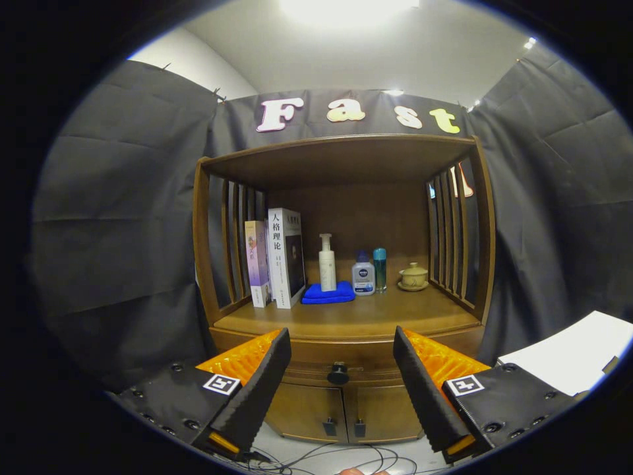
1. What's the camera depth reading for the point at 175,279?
30.6 inches
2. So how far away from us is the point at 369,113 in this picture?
46.8 inches
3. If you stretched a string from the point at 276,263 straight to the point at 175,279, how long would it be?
24.1 inches
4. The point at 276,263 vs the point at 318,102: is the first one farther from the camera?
no
